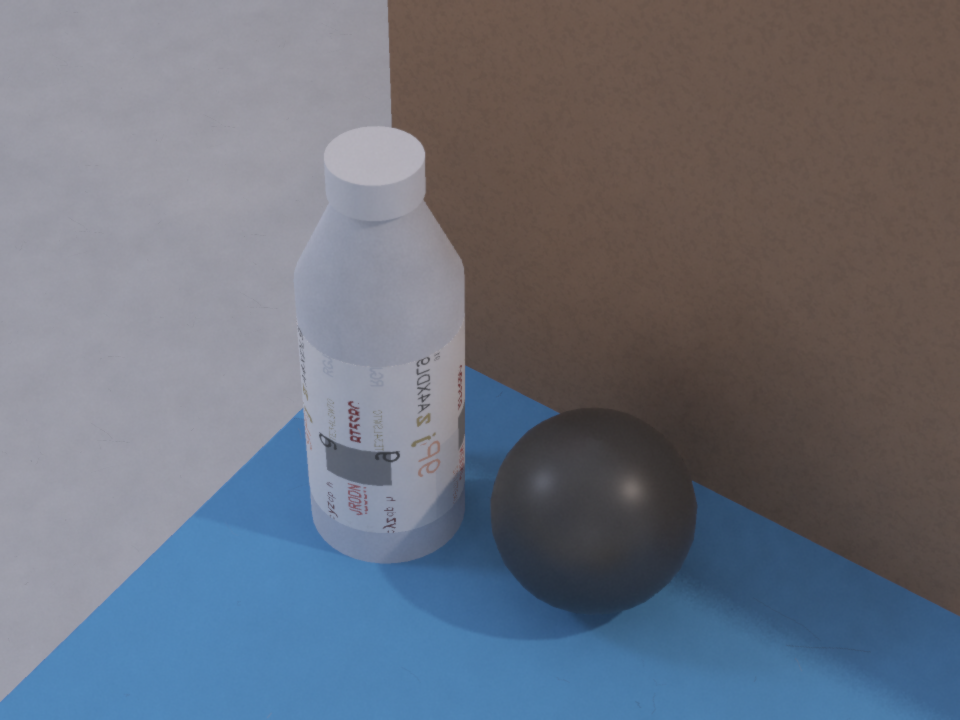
<question>Taking 77 cm as the threshold, is the bottle at pixel (382, 355) beyond it from the camera?</question>
<answer>No.</answer>
<question>From this vantage point, how far off is the ball at pixel (593, 511)?</question>
<answer>59.6 cm.</answer>
<question>Distance of the spot at pixel (37, 659) from the lens?</question>
<answer>161.8 cm.</answer>
